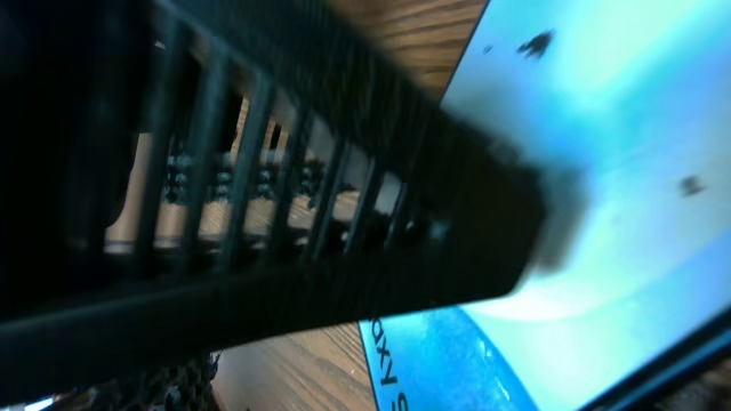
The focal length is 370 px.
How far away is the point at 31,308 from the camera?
0.114 feet

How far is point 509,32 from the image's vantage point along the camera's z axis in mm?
83

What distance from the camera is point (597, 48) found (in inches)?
2.72

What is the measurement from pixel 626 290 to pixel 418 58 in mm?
85

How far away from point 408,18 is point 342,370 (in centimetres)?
15.0

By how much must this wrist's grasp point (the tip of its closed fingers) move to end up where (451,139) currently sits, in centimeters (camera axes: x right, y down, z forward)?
(1.2, -4.3, -4.5)

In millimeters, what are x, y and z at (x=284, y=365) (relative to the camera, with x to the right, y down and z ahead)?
(-48, 100, 229)

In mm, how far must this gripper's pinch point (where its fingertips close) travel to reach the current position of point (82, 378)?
65

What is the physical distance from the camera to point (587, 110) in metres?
0.071

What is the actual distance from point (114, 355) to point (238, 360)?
1.010 feet

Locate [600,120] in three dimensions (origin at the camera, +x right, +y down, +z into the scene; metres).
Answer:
(0.045, -0.016, 0.070)

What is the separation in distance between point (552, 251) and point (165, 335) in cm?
7.2

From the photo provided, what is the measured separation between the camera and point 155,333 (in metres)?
0.039

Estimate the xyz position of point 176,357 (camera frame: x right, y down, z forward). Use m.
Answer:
(-0.021, 0.017, 0.041)

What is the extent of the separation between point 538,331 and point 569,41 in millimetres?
60

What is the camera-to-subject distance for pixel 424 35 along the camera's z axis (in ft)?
0.378

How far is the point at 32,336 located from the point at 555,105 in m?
0.088

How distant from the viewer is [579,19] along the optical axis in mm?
72

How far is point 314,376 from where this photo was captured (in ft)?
0.647

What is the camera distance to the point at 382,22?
130 millimetres
